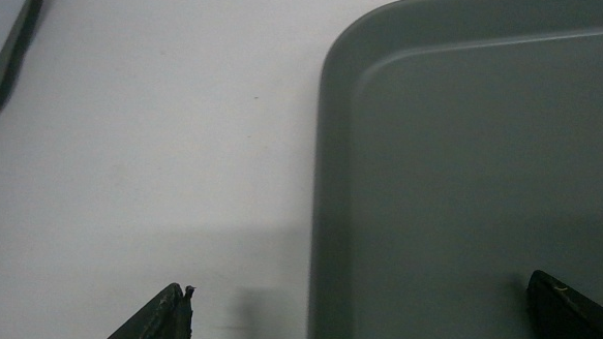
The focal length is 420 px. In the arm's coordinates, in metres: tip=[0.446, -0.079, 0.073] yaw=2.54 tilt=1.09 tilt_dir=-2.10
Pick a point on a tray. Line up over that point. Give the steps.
Tray: at (478, 150)
Spot straight below the gripper: (356, 303)
Error right in the picture ≈ 0.039 m
Error up in the picture ≈ 0.044 m
Picture right, in the arm's axes = (cos(yaw), sin(yaw)) = (cos(2.54), sin(2.54)) = (-0.824, 0.566)
Picture up, in the arm's axes = (-sin(yaw), cos(yaw)) = (-0.566, -0.824)
Move = error right * picture right + error up * picture up = 0.039 * (-0.824, 0.566) + 0.044 * (-0.566, -0.824) = (-0.057, -0.014) m
New position = tip + move = (0.446, -0.079) + (-0.057, -0.014) = (0.389, -0.093) m
Length of the move = sqrt((-0.057)^2 + (-0.014)^2) = 0.059 m
Lined up before moving (within 0.02 m)? 0.059 >= 0.02, so no
